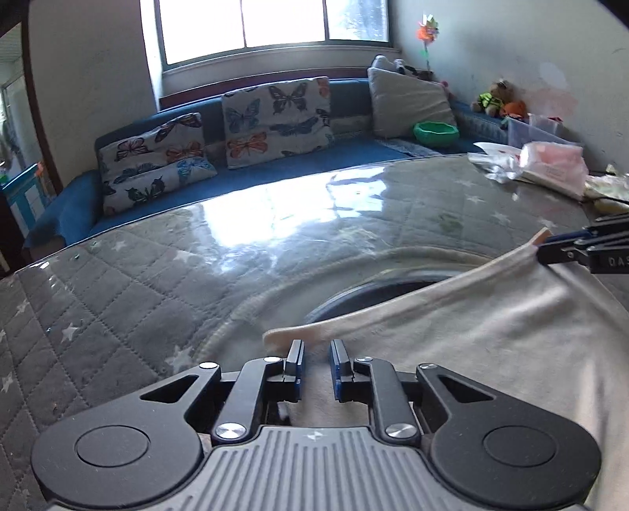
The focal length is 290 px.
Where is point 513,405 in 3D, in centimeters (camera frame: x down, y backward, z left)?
(3.5, -6.0, -5.3)

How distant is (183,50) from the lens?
162.1cm

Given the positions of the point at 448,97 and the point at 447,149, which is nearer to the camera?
the point at 447,149

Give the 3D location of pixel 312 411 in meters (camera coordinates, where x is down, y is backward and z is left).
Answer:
(0.070, -0.140, 0.002)

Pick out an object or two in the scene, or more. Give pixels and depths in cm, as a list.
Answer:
- cream garment (491, 326): 17.4 cm
- grey quilted table cover (157, 275): 24.1 cm

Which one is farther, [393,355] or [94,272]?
[94,272]

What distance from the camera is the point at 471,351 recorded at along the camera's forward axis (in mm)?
162

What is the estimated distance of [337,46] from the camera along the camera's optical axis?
6.266 ft

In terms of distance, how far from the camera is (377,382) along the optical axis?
3.41 inches

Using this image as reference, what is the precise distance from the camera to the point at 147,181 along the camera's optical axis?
3.861 feet

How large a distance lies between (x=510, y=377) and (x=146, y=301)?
0.906 ft

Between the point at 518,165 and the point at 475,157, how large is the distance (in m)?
0.076

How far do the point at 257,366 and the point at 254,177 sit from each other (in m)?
1.275

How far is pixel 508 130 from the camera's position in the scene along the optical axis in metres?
1.264

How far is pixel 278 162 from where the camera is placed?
1382mm

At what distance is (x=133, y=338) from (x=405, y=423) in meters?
0.204

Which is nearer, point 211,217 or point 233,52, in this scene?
point 211,217

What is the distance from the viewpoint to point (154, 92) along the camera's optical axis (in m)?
1.252
